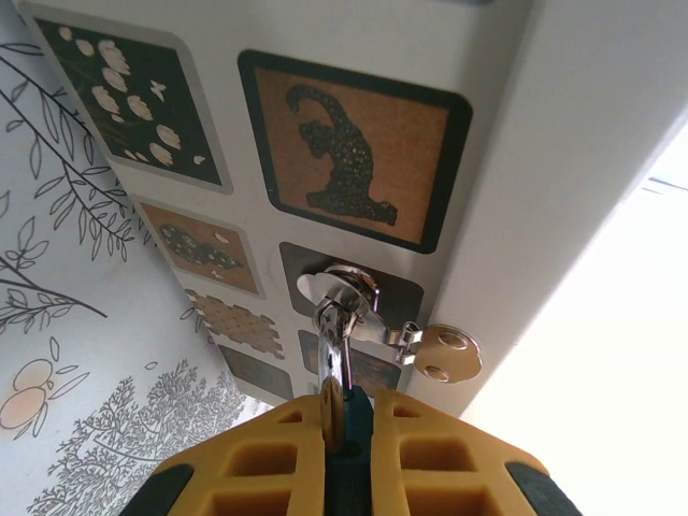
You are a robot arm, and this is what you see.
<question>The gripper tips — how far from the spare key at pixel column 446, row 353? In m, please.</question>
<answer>~0.03m</answer>
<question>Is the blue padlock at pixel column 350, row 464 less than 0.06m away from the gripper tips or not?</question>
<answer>yes</answer>
